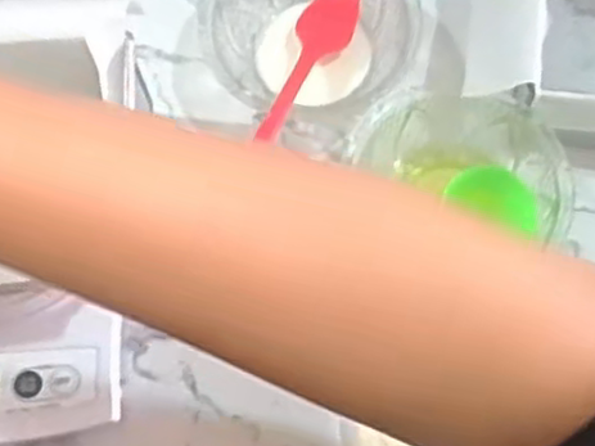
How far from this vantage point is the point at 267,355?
21.1 cm

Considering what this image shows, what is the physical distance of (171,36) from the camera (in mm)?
552

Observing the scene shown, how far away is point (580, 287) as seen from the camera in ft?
0.709

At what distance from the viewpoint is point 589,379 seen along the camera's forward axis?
200 millimetres

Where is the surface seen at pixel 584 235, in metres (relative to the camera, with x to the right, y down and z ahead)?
(0.167, 0.008, 0.495)

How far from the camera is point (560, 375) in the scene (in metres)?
0.201

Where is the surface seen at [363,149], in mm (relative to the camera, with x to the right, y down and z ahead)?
(37, -40, 473)

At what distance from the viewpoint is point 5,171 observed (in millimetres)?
186

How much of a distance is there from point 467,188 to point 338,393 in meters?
0.276

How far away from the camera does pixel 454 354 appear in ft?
0.679

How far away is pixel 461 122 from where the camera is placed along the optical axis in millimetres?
504

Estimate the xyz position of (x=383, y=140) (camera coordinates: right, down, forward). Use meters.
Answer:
(0.049, -0.045, 0.479)

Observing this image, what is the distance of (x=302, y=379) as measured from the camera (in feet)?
0.693
